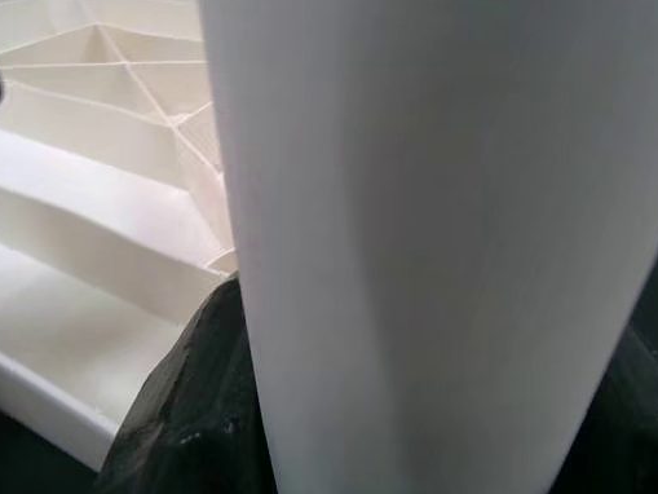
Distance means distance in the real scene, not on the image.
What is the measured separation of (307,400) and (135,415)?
0.020 m

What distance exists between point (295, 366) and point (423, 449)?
16mm

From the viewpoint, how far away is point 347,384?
0.054m

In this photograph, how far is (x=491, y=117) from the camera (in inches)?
1.71

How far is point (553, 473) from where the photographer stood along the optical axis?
61 mm

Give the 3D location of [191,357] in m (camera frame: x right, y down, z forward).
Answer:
(-0.016, 0.013, 0.064)

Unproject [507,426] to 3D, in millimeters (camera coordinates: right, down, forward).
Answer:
(18, 18, 54)

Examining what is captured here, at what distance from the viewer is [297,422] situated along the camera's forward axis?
59 millimetres

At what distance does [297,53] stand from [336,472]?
0.147 ft

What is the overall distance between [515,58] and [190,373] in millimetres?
48

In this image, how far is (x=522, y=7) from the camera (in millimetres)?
40

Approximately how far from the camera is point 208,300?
0.240 feet

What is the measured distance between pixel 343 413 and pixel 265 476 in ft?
0.050

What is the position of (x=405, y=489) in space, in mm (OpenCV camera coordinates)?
(8, 26, 58)

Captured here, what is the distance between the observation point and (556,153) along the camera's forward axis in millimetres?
45

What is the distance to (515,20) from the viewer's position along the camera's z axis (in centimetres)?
4.0

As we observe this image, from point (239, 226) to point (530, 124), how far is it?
0.032 meters

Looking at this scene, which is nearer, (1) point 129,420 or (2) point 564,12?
(2) point 564,12

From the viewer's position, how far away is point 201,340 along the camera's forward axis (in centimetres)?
6.6
